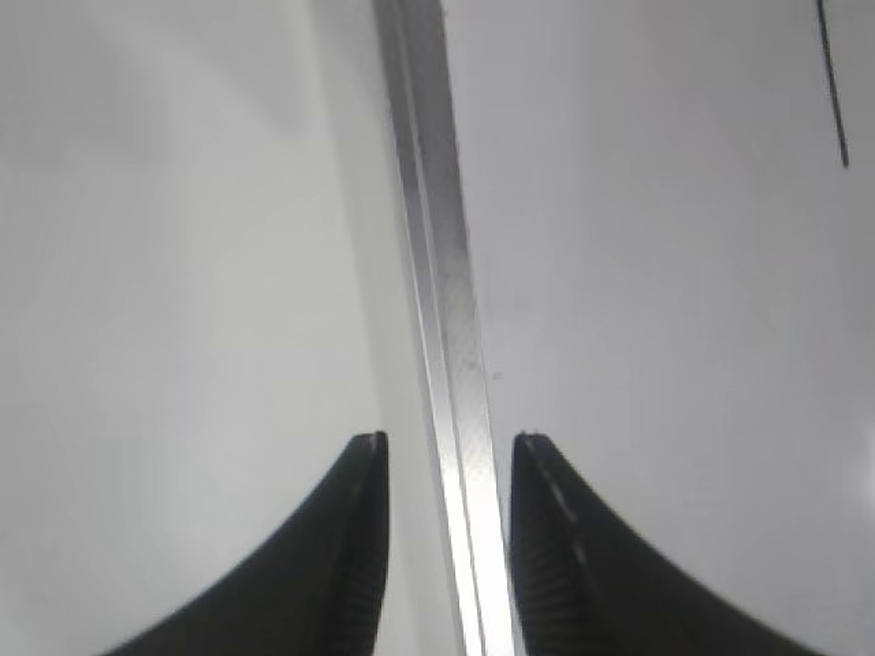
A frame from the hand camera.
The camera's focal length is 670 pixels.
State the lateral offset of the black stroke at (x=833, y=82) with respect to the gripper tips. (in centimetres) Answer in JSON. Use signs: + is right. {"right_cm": 11.8}
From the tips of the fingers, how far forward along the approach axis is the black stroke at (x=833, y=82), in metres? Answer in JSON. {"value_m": 0.121}
